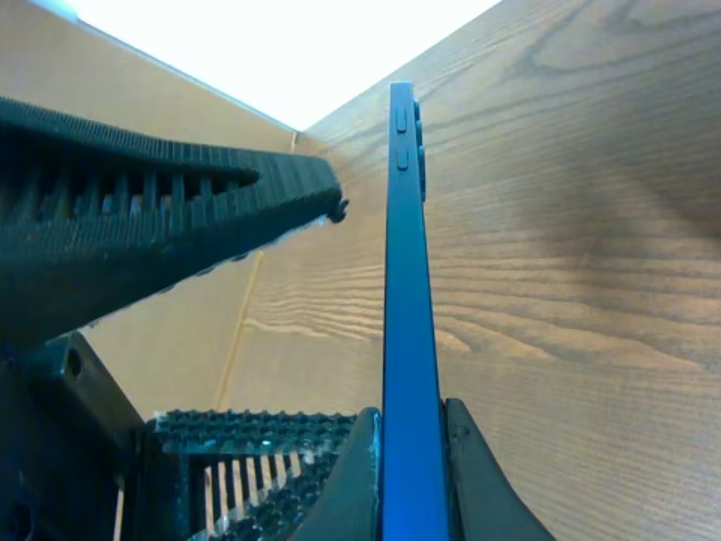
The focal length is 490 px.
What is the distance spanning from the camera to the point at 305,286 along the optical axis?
0.64m

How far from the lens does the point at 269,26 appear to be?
0.62 meters

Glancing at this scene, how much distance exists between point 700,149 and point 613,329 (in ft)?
0.37

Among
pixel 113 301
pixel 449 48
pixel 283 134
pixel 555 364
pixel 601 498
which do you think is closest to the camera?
pixel 113 301

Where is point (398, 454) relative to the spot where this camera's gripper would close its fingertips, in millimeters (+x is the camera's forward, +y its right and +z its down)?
(-24, -1, -7)

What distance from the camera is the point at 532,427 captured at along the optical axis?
0.976 ft

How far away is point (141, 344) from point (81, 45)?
1.408 feet

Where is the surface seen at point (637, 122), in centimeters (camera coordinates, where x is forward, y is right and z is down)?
(29.9, 17.8, -9.5)

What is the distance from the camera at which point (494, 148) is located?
0.41 meters

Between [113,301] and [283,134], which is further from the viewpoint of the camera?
[283,134]

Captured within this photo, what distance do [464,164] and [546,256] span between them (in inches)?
5.62

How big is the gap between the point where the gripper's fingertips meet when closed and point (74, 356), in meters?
0.09

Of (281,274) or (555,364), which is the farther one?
(281,274)

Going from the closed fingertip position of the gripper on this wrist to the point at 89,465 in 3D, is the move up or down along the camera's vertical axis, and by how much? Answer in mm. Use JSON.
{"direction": "down", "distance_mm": 19}

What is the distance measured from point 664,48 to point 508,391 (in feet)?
0.81

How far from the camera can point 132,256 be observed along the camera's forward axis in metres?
0.07

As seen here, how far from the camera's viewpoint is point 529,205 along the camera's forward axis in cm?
35.6

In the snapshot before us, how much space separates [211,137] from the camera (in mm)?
787

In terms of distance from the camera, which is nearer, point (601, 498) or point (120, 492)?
point (120, 492)

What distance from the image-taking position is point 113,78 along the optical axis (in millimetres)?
722

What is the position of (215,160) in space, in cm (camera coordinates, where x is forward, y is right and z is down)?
(9.1, -2.6, -2.0)

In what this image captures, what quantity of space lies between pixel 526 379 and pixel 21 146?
0.29 m

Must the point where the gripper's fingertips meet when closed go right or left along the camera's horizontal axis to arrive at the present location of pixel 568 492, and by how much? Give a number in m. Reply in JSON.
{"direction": "right", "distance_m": 0.110}

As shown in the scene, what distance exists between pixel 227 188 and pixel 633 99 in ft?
1.03

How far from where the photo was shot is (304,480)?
5.76 inches

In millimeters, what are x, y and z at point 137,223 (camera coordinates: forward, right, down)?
(72, -32, -7)

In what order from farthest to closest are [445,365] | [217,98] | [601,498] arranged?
1. [217,98]
2. [445,365]
3. [601,498]
